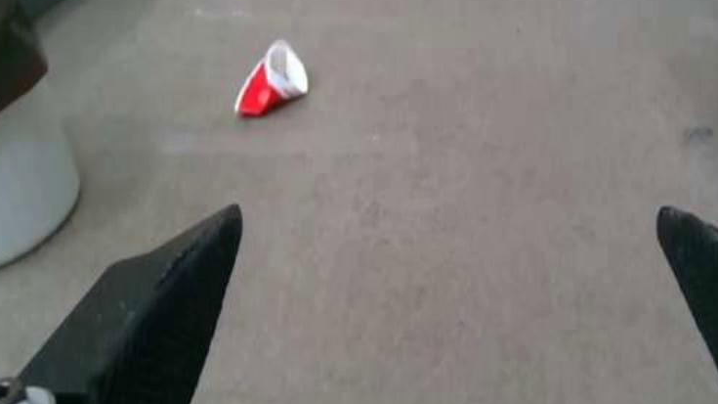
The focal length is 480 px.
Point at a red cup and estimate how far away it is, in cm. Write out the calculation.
Position in the image: (272, 80)
Edges: (238, 93), (302, 62)
Apparent span = sqrt((302 - 238)^2 + (93 - 62)^2) = 71 px
Actual span: about 12.9 cm
Depth = focal length * actual span / apparent span = 480 * 12.9 / 71 = 87.2 cm
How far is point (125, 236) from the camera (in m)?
0.68
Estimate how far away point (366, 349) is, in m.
0.54
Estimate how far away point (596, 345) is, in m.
0.53
